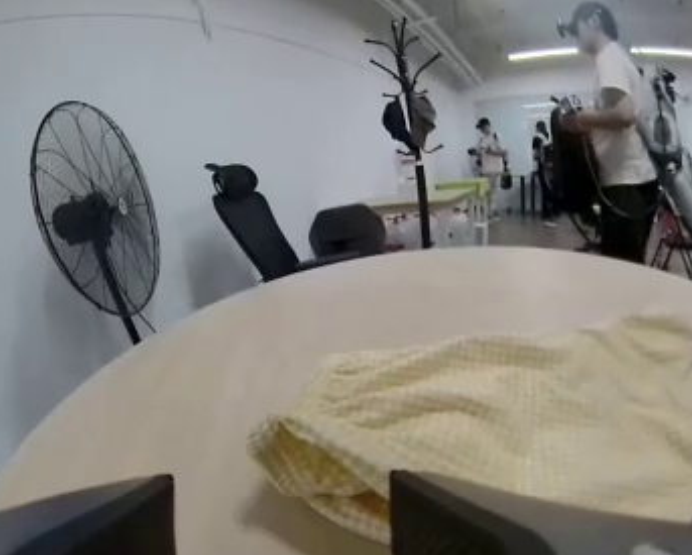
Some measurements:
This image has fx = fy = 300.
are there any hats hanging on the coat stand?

yes, there are

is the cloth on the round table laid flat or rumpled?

It's rumpled, with creases and folds across it.

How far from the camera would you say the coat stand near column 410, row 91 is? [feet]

4.8 ft

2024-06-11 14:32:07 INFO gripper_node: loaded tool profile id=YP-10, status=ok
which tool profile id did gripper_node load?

YP-10

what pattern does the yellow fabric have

It has a small check pattern in yellow and white.

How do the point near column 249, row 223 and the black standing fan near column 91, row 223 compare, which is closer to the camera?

the black standing fan

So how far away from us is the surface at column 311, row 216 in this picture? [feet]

7.5 ft

